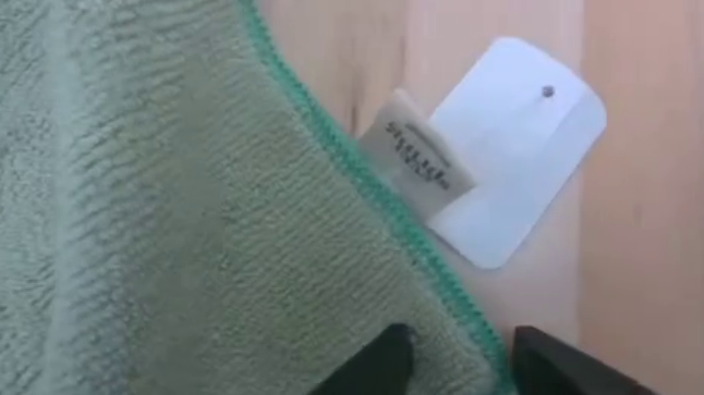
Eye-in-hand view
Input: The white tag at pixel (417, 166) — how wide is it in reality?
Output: Maybe 1.5 centimetres.
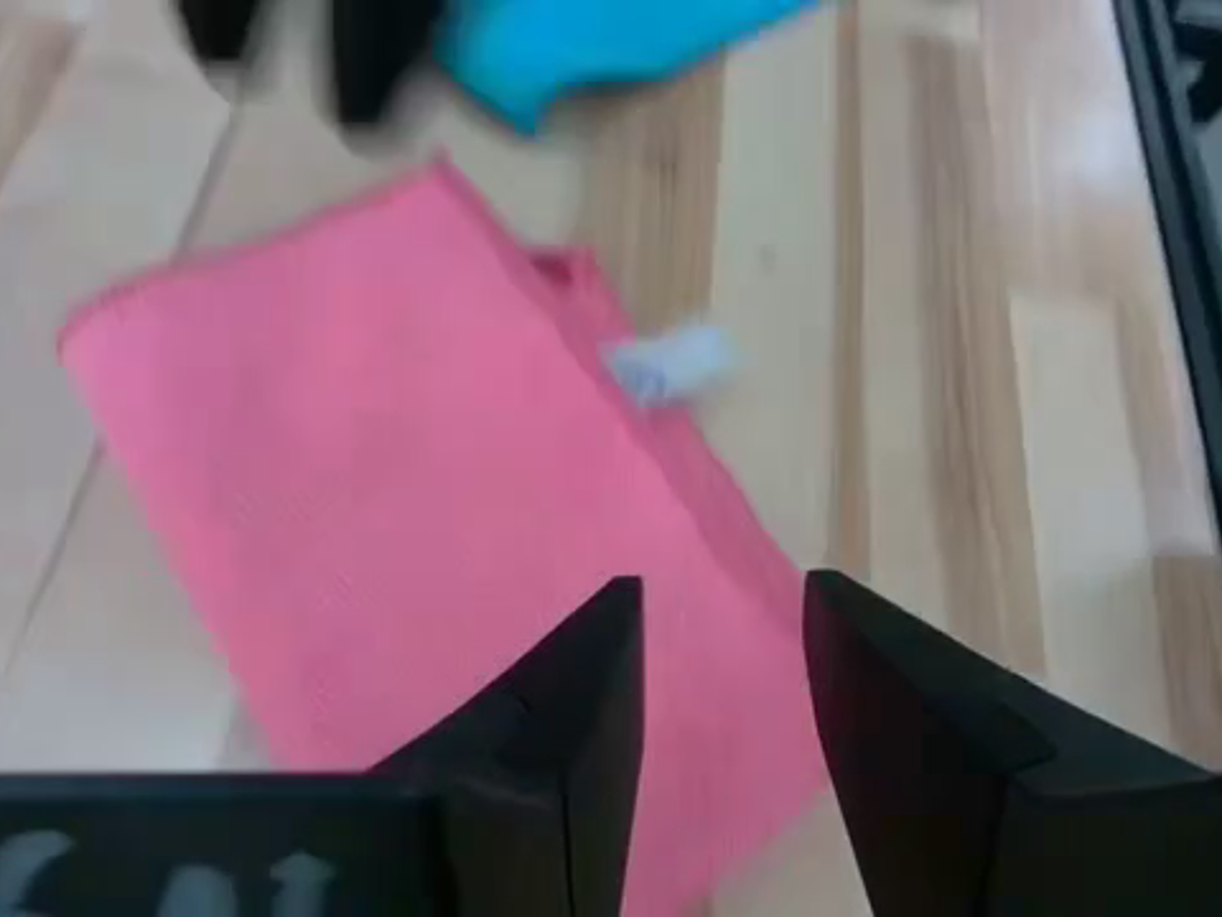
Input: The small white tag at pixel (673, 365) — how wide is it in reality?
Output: Maybe 1.8 centimetres.
